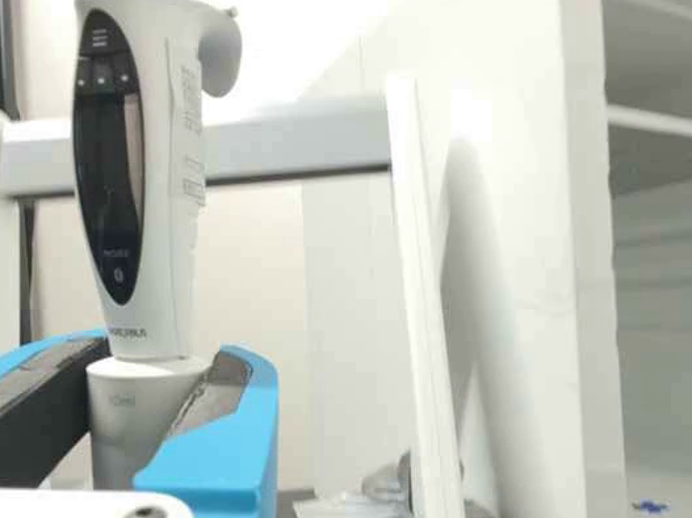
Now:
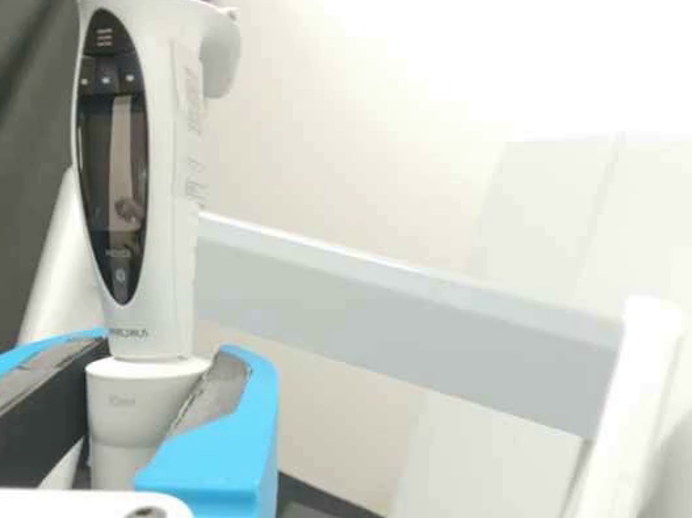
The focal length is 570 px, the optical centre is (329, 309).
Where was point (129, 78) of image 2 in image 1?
moved
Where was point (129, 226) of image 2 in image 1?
moved
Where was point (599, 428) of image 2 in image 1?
[392, 152]
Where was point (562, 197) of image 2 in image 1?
[343, 94]
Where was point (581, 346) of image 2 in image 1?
[365, 109]
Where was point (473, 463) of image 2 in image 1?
[352, 313]
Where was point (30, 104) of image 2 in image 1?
out of view
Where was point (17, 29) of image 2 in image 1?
out of view
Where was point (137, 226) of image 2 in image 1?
moved
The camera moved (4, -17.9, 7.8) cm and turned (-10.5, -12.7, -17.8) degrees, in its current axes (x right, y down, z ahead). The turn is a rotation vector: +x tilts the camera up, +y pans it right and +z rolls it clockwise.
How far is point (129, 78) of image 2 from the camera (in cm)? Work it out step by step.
Match in image 1: it moved, so can't triangulate
Depth ≈ 10.9 cm
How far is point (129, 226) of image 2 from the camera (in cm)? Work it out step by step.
Match in image 1: it moved, so can't triangulate
Depth ≈ 11.6 cm
